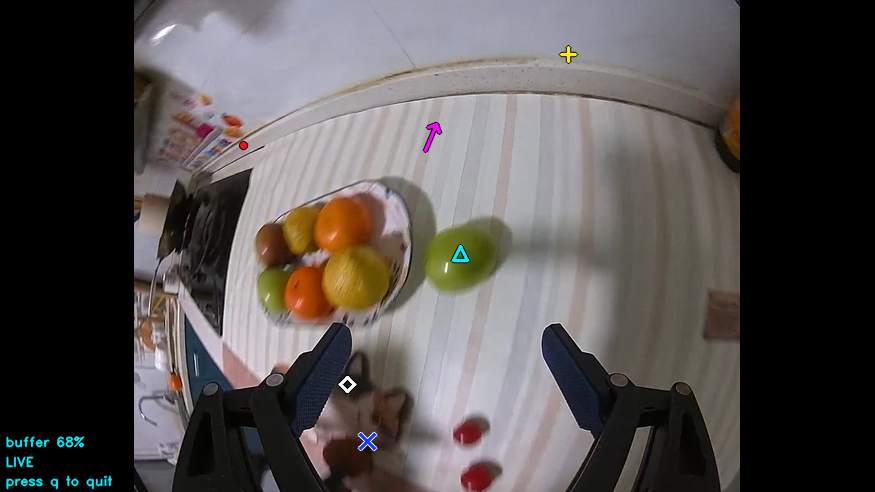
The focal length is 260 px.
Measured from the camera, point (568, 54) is 18.9 cm away.
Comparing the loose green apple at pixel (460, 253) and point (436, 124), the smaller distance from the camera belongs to the loose green apple at pixel (460, 253).
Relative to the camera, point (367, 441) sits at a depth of 23.5 cm.
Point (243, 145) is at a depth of 48.3 cm.
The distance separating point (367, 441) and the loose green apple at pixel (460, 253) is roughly 25.2 cm.
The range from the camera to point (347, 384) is 26.0 cm.
